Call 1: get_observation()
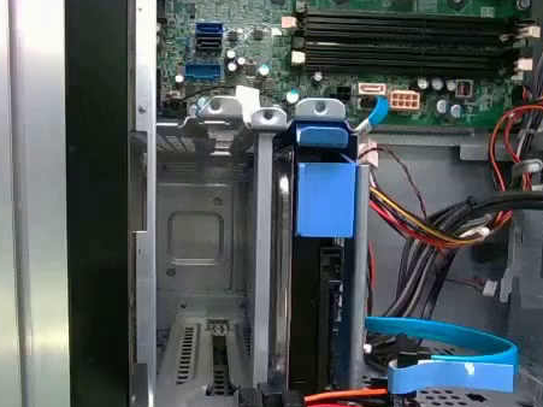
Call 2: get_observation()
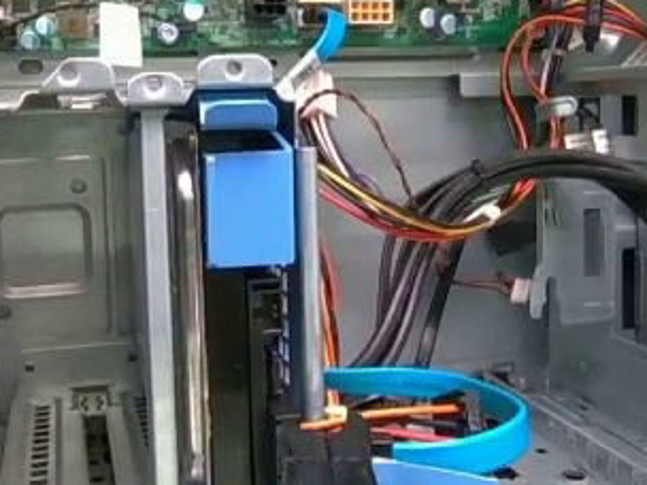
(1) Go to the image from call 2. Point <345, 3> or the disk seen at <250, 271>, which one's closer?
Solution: disk seen at <250, 271>
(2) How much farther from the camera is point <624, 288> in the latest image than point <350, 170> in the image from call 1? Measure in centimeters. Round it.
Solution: 24
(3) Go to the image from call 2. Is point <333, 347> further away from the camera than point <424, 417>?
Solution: yes
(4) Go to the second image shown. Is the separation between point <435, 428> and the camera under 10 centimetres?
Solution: no
